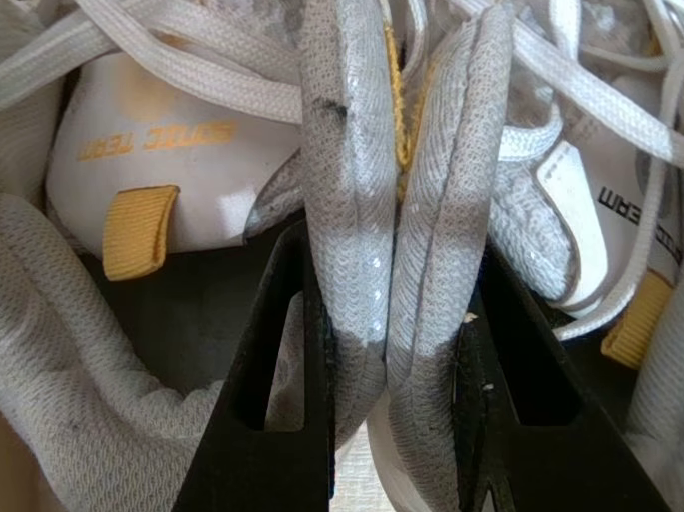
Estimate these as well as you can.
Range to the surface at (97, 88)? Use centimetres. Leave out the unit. 14.9
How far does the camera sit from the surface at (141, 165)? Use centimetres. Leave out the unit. 14.8
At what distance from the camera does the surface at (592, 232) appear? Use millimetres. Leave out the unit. 141
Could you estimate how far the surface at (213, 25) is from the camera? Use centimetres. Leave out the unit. 13.5
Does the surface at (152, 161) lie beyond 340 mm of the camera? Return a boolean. False
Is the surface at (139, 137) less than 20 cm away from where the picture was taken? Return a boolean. True
